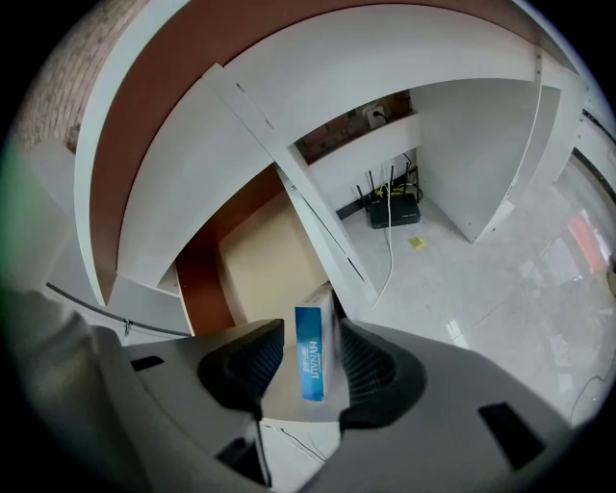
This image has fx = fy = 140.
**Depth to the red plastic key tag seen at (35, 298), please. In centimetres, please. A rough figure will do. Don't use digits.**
no red plastic key tag in view

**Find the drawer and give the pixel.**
(255, 263)

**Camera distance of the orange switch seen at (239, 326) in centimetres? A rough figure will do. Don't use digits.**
no orange switch in view

